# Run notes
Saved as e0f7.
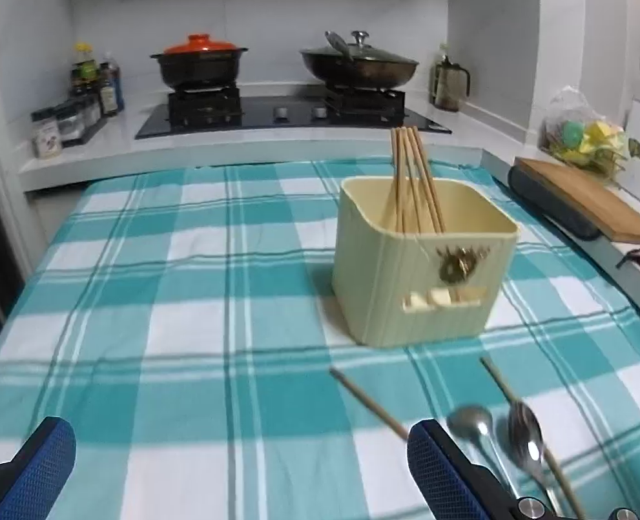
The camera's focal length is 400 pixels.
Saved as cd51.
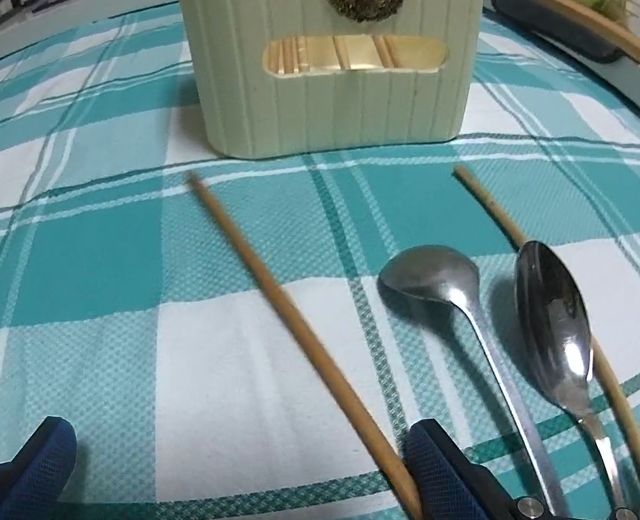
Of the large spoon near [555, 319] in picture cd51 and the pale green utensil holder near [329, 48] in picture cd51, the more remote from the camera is the pale green utensil holder.
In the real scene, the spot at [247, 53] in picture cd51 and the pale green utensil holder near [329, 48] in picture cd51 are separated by 1.5 inches, point to point.
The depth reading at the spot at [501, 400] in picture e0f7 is 13.0 inches.
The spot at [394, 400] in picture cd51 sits 4.8 inches from the camera.
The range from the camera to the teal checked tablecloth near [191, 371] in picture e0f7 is 13.0 inches.
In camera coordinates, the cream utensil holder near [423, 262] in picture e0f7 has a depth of 12.9 inches.
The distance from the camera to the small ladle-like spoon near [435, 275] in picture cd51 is 5.5 inches.
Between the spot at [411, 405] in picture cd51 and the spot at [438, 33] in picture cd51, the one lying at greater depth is the spot at [438, 33] in picture cd51.
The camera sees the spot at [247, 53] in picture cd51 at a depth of 6.4 inches.
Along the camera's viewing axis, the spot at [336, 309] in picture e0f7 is 16.6 inches out.
